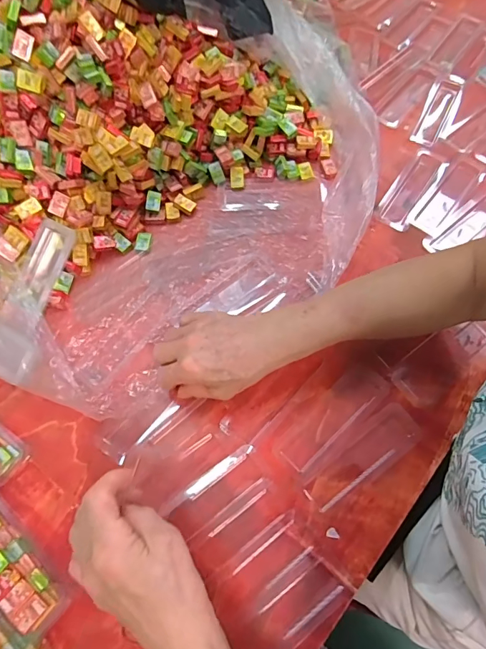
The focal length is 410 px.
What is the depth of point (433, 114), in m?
0.58
